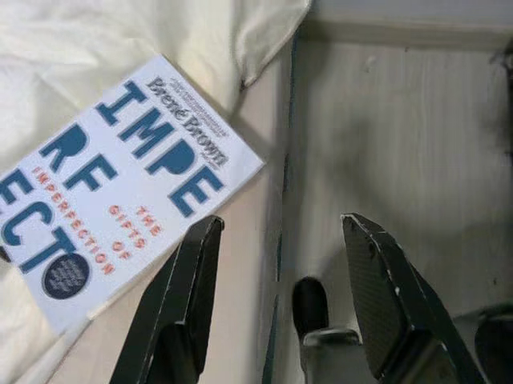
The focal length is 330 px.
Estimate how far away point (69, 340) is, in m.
0.296
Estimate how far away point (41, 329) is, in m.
0.283
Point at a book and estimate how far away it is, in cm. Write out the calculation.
Position in the image: (102, 200)
Edges: (18, 267), (214, 111)
Size in the image = sqrt((214 - 18)**2 + (267 - 111)**2) = 251 px
Real size ~ 20.4 cm
Depth = focal length * real size / size in the image = 330 * 20.4 / 251 = 26.8 cm
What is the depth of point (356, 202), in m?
0.715
